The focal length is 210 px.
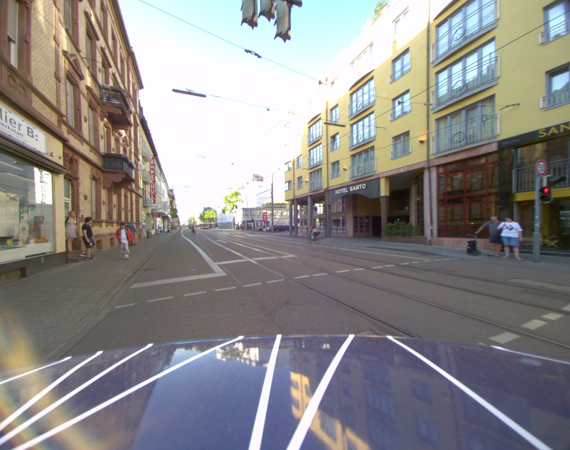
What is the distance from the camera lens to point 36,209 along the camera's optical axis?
672 cm

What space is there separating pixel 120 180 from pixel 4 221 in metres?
6.90

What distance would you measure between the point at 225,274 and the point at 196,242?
48.4 feet

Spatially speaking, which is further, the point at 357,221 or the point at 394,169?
the point at 357,221

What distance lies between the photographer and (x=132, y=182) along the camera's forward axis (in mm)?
14411

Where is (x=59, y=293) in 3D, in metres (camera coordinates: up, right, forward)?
(-1.65, -5.43, 5.01)

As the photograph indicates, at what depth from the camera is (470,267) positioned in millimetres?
7967

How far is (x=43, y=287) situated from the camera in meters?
5.34

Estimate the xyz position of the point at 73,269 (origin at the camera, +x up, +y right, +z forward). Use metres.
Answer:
(-1.60, -7.48, 7.39)

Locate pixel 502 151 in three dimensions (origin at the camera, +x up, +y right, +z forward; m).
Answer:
(3.46, 10.27, 10.44)

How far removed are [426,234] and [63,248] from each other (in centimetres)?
1800

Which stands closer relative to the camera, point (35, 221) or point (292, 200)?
point (35, 221)

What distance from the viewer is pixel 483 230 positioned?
1000 centimetres

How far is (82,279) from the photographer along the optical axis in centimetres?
635

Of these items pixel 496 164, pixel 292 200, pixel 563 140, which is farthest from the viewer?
pixel 292 200

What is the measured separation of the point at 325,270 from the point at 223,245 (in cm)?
1197

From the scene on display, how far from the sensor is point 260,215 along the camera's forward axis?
63.4 metres

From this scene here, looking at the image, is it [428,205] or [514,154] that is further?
[428,205]

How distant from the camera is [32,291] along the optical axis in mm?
5058

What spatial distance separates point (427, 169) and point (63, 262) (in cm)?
1847

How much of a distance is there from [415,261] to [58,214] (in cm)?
1394

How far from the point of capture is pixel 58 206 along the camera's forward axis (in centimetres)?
728

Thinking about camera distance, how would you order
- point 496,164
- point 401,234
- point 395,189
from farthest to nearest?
point 395,189
point 401,234
point 496,164
